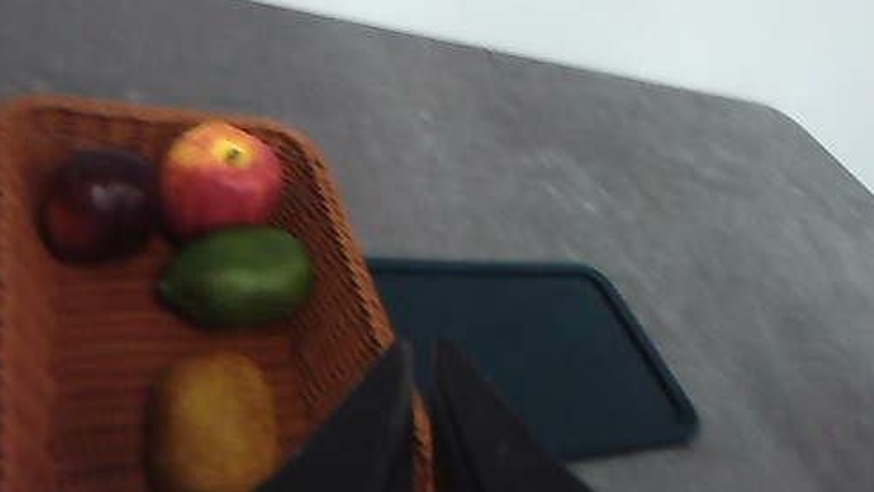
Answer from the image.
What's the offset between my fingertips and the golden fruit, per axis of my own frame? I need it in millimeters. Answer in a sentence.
Seen from the gripper's frame, the fingertips reach the golden fruit by moving 94 mm to the left, 160 mm down and 186 mm forward.
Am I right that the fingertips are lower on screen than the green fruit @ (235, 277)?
Yes.
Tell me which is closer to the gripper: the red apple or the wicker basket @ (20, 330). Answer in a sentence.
Given the red apple and the wicker basket, the closer one to the gripper is the wicker basket.
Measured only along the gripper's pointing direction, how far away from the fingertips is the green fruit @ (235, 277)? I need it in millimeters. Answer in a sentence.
The remaining forward travel before the fingers are even with the green fruit @ (235, 277) is 276 mm.
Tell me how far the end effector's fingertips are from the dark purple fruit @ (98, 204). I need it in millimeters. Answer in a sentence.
From the fingertips, the distance to the dark purple fruit @ (98, 204) comes to 348 mm.
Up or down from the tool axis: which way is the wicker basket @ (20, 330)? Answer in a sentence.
To aim directly at the wicker basket @ (20, 330), the end effector must shift, in its own frame, down.
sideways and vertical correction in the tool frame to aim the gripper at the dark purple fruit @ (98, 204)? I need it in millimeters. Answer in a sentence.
The sideways and vertical offset from the gripper's axis to the dark purple fruit @ (98, 204) is 172 mm to the left and 96 mm down.
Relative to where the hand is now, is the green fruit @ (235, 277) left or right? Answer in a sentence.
Compared with the jaws, the green fruit @ (235, 277) is off to the left.
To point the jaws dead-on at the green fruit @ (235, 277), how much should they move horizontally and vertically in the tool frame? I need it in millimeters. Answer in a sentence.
The alignment correction needed for the green fruit @ (235, 277) in the end effector's frame is 101 mm to the left and 133 mm down.
